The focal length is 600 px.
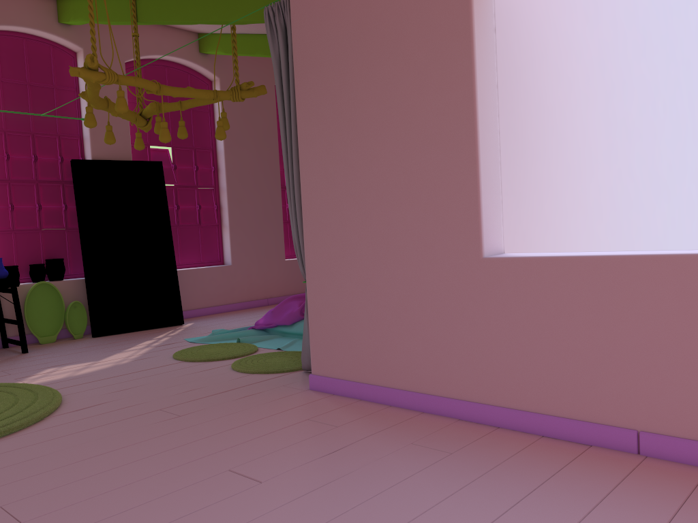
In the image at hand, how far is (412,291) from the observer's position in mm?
3625

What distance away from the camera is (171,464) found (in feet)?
9.81

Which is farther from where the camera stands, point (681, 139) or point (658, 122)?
point (681, 139)

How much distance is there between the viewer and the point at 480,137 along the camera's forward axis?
327 centimetres

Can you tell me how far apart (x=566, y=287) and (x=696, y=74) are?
5402 millimetres

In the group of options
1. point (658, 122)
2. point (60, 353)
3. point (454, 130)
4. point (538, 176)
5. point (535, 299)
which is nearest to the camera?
point (535, 299)

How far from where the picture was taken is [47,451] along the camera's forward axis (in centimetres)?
330

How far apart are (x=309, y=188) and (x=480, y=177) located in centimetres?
133

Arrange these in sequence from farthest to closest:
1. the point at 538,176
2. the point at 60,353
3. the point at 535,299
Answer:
the point at 60,353
the point at 538,176
the point at 535,299

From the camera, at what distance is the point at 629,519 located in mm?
2200

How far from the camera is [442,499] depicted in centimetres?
245

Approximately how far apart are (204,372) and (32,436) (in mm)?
1619

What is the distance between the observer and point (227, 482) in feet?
8.99

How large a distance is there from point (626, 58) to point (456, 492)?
4263mm

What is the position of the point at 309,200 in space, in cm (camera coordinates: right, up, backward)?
(-27, 47, -416)

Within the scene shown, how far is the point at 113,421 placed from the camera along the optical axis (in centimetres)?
378

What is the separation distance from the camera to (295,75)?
4161mm

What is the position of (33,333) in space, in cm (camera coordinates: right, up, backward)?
(-362, -75, -694)

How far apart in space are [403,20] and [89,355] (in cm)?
456

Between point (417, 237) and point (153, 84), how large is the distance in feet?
9.22

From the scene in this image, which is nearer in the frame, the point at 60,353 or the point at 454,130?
the point at 454,130

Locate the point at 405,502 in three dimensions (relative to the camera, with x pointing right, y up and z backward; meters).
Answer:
(0.23, -0.95, -2.44)

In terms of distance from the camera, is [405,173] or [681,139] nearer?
[405,173]
